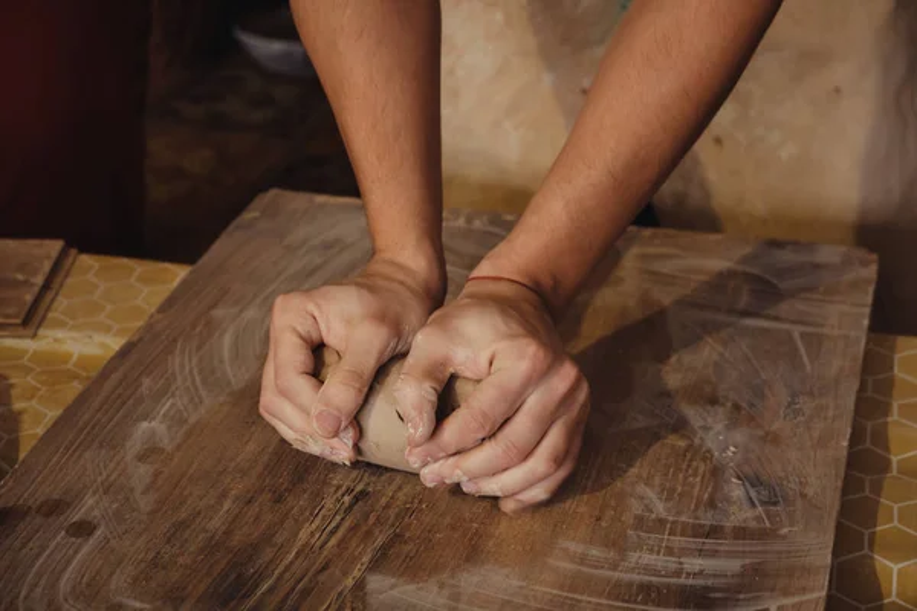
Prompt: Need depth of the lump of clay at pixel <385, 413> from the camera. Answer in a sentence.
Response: The estimated depth of the lump of clay at pixel <385, 413> from the camera is 1.103 m.

